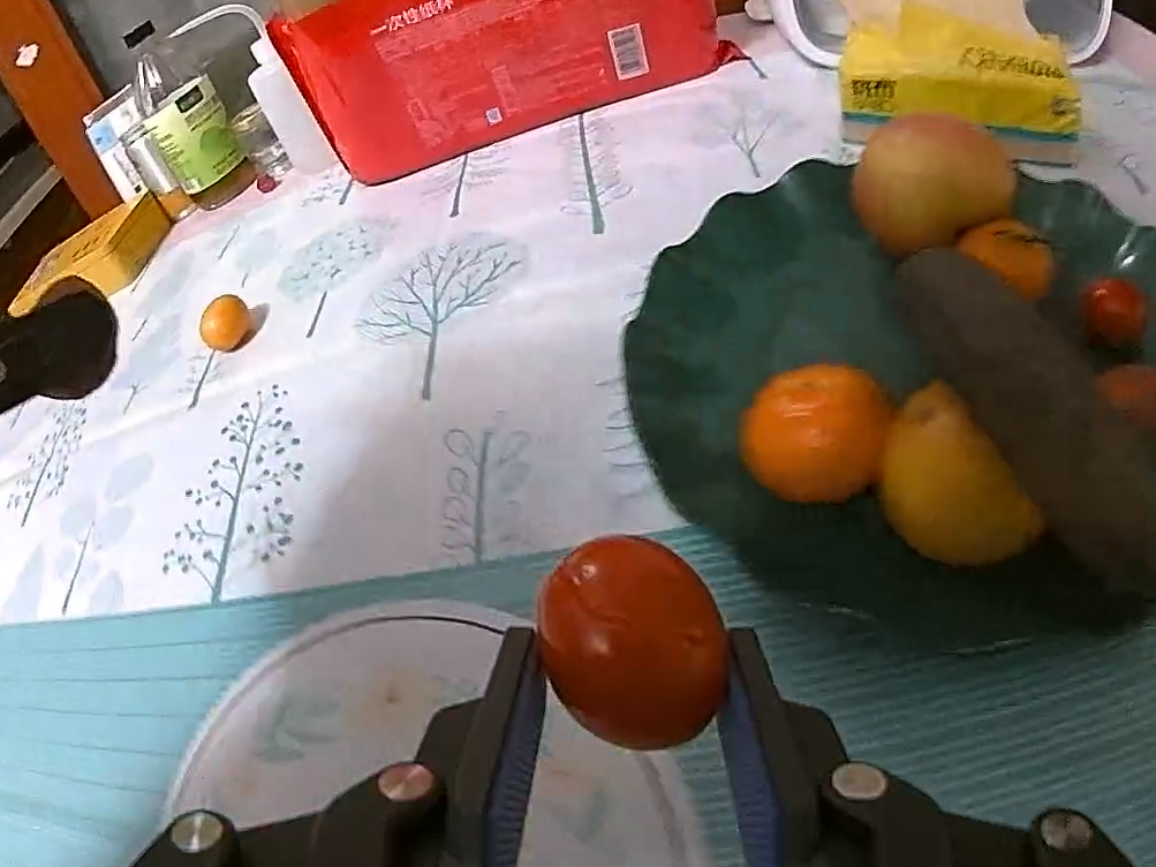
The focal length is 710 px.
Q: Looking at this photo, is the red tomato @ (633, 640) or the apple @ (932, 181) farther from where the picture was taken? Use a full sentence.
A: Depth comparison of the red tomato @ (633, 640) and the apple @ (932, 181): the farther is the apple.
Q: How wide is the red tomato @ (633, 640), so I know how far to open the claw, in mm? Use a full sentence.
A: For the red tomato @ (633, 640), the width is 28 mm.
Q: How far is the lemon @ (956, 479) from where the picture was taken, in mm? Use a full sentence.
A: Seen from the camera, the lemon @ (956, 479) lies at a depth of 170 mm.
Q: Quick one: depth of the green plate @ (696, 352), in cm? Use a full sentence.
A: From the lens, the green plate @ (696, 352) is about 26.4 cm away.
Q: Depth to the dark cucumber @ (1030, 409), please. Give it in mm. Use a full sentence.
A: The dark cucumber @ (1030, 409) is at a depth of 141 mm.
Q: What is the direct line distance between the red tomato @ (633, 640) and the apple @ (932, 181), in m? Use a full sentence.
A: distance from the red tomato @ (633, 640) to the apple @ (932, 181) is roughly 0.217 m
